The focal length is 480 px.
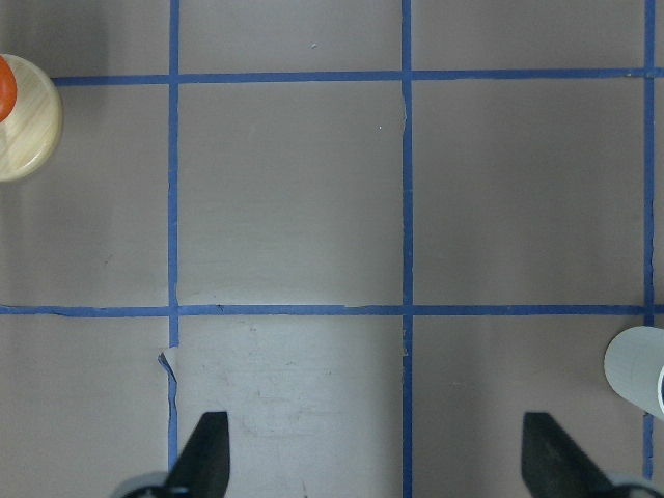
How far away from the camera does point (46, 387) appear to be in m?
0.501

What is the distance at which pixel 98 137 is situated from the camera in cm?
49.8

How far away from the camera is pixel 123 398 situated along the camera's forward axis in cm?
49.8

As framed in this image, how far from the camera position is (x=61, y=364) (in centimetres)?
50.0

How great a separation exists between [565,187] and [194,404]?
1.439 ft

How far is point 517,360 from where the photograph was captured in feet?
1.591

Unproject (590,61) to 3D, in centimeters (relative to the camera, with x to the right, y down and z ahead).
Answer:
(25.6, -18.8, 48.1)

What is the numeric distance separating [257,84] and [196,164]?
10.3cm

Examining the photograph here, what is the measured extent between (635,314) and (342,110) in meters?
0.361

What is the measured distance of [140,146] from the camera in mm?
497

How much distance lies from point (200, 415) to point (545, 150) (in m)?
0.443

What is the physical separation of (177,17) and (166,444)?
0.443 metres

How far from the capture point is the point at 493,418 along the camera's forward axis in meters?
0.486

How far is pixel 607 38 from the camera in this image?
48.1 cm

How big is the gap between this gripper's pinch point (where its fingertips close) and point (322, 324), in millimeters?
332

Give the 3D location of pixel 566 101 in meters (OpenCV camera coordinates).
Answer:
(0.232, -0.148, 0.482)

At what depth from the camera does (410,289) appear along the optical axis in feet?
1.601

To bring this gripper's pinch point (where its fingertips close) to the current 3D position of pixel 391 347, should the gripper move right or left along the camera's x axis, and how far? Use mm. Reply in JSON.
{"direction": "right", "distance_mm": 44}

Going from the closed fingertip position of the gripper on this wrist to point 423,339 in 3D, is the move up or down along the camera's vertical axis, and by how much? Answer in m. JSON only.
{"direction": "down", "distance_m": 0.035}

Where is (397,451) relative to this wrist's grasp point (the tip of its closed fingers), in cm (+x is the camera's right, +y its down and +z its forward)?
(5.1, 14.9, 32.9)

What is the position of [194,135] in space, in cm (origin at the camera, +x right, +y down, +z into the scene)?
(-14.6, -11.6, 49.5)

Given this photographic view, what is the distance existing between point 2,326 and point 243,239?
0.271m
